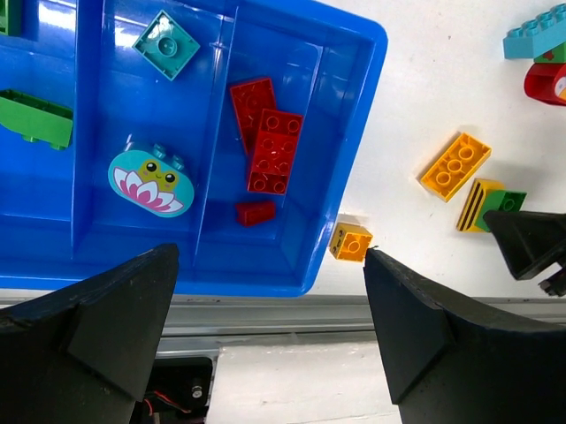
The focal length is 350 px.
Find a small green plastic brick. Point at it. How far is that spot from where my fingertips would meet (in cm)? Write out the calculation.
Where the fingertips would meet: pixel (268, 254), depth ≈ 14.9 cm
Small green plastic brick: pixel (165, 44), depth ≈ 23.1 cm
Ahead = object depth − fingertip depth = 23.1 − 14.9 = 8.2 cm
Right of the fingertips ≈ -7.2 cm
Down from the fingertips ≈ -13.1 cm
Straight-line distance = √(ahead² + right² + down²) = √(8.2² + (-7.2)² + (-13.1)²) = 17.0 cm
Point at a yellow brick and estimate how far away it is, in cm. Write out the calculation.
Location: (464, 156)
Opposite edges: (433, 191), (478, 141)
Size in pixels = √((478 − 433)² + (191 − 141)²) = 67 px
Actual size ≈ 6.4 cm
Distance from the camera = focal length × actual size / size in pixels = 350 × 6.4 / 67 = 33.4 cm
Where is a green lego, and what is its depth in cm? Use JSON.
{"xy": [28, 115], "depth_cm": 21.6}
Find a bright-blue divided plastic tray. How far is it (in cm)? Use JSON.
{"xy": [93, 65], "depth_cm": 22.6}
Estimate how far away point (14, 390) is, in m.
0.06
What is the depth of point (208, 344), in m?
0.38
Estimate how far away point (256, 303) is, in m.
0.38
